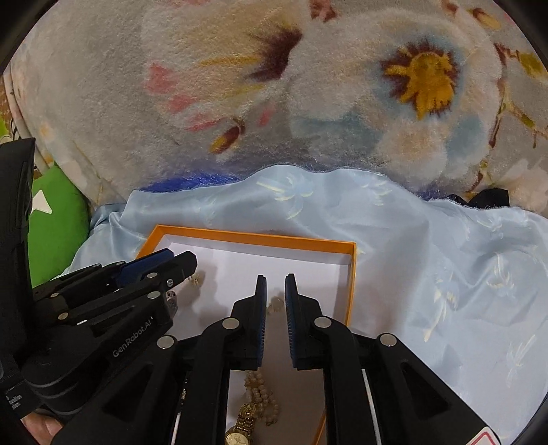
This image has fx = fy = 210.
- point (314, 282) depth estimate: 161 millimetres
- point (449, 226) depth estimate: 131 millimetres
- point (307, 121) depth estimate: 174 millimetres
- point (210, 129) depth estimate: 197 millimetres
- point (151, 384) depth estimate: 43 millimetres
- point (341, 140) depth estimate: 180 millimetres
